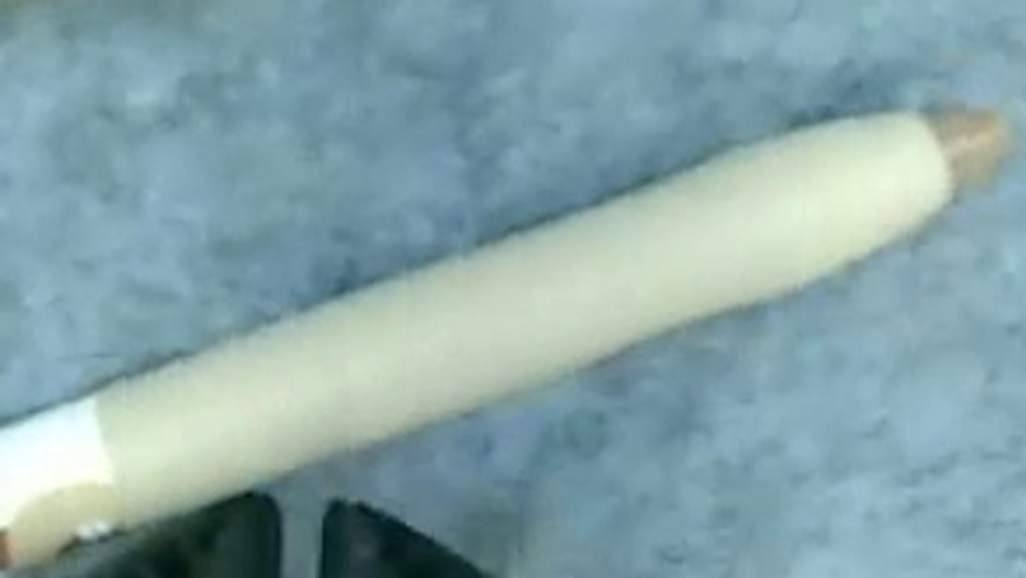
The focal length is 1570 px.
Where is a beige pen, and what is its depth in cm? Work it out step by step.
Location: (285, 369)
Opposite edges: (90, 396), (138, 523)
Apparent span = √((138 − 90)² + (523 − 396)²) = 136 px
Physical span ≈ 1.0 cm
Distance from the camera = focal length × physical span ÷ apparent span = 1570 × 1.0 ÷ 136 = 11.5 cm
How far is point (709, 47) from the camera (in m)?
0.109
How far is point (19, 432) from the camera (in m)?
0.116
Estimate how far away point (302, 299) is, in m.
0.117
